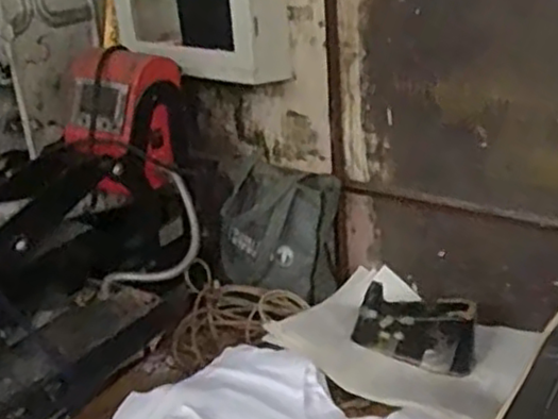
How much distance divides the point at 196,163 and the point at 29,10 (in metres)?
0.397

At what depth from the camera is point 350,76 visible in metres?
1.249

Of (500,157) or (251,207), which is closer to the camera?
(500,157)

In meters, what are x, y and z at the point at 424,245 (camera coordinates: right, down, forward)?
(0.266, 0.064, 1.288)

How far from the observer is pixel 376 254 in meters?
1.362

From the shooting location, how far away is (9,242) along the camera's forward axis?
43.15 inches

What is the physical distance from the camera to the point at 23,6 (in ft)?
4.345

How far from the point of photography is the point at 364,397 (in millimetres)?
1097

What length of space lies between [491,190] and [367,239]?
28.2 centimetres

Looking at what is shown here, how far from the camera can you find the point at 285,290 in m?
1.309

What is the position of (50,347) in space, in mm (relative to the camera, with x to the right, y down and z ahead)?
(-304, 187, 1031)

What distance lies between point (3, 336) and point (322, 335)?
18.77 inches

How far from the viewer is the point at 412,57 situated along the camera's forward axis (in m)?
1.178

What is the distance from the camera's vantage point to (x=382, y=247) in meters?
1.351

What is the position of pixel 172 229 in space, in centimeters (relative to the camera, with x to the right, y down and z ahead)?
(-18.0, 3.4, 130.1)

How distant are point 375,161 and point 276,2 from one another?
1.057 ft

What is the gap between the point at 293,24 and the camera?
1.269 metres

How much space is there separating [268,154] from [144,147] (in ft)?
0.921

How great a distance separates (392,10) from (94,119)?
513mm
